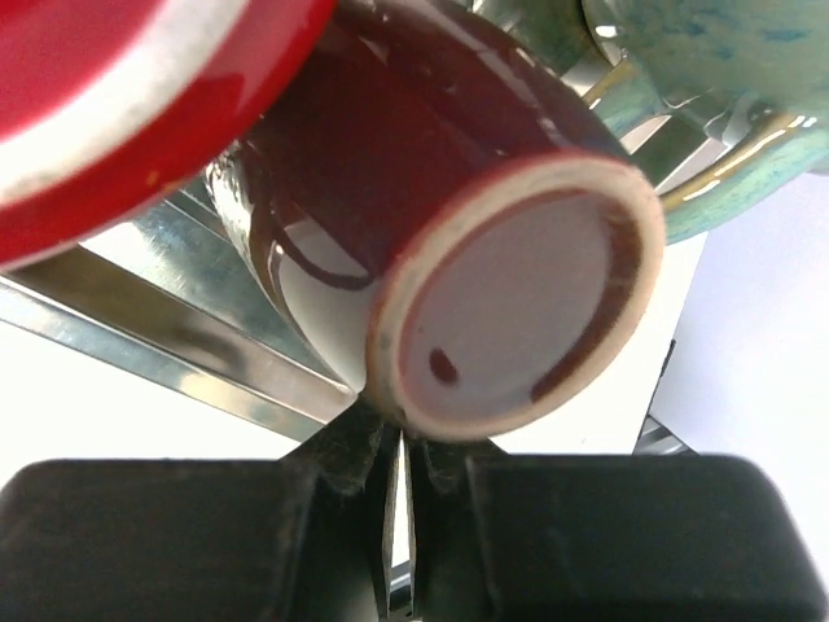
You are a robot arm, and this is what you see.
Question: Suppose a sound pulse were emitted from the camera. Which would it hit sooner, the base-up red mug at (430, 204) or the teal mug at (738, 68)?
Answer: the base-up red mug

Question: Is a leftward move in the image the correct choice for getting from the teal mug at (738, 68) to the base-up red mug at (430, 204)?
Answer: yes

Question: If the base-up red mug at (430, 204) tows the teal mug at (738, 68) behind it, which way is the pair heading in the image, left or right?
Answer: left

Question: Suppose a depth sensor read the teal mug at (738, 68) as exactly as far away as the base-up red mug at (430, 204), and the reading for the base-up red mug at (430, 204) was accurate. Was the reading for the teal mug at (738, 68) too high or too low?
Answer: too low

